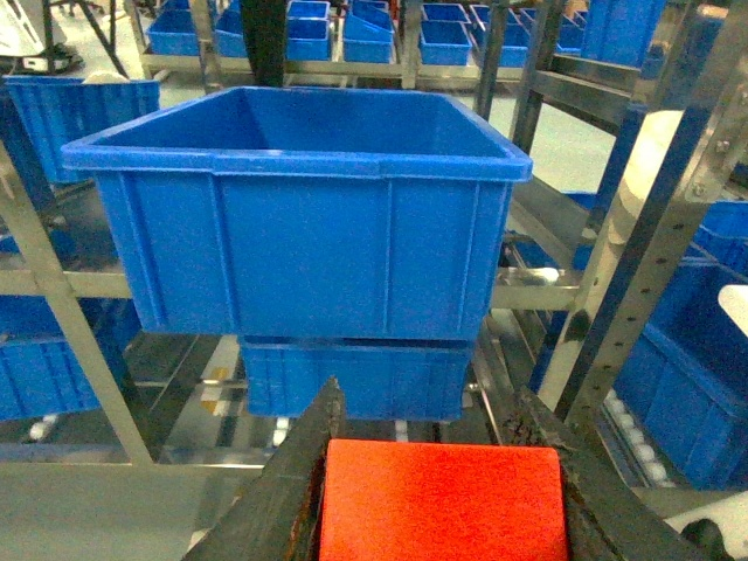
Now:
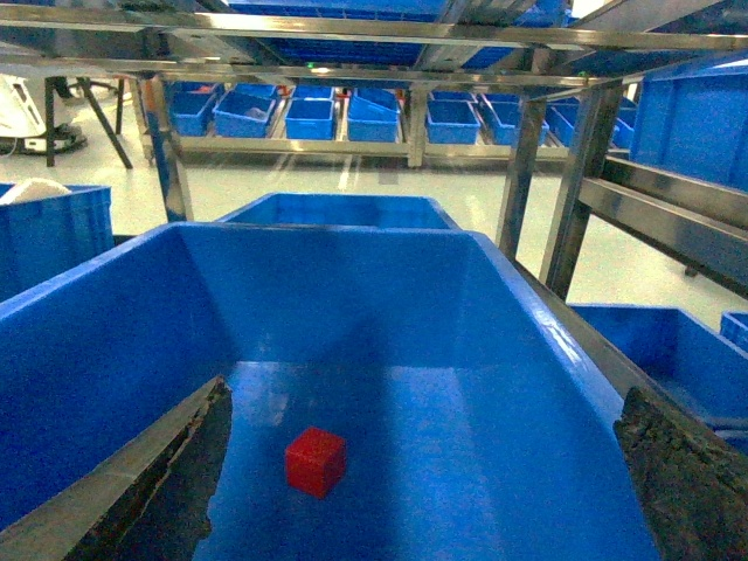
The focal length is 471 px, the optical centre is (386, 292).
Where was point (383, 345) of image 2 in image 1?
hidden
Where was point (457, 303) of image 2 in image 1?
[434, 146]
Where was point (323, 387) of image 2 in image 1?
hidden
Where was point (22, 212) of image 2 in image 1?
[105, 93]
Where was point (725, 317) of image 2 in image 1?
hidden
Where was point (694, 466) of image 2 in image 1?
on the gripper
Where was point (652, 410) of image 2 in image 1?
on the gripper
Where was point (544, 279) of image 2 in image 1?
hidden
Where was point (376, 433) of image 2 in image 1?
hidden
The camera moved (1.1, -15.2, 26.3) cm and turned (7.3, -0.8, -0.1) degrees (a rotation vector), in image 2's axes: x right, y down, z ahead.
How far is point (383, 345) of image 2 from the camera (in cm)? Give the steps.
In image 1: hidden, so can't triangulate
Depth ~ 55.7 cm
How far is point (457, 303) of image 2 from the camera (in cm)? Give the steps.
In image 1: (434, 146)
Lens distortion: small
Without the rotation = (434, 146) rotated by (-7.3, 0.8, 0.1) degrees = (439, 210)
Parallax in y = 210 - 303 = -93 px
Pixels from centre = 210 - 292 = -82 px
Depth = (focal length * move down - pixels from centre * move ahead) / parallax = (471 * (-15.2) - (-82) * 26.3) / (-93) = (-7159.2 - (-2156.6)) / (-93) = -5002.6 / (-93) = 53.8 cm
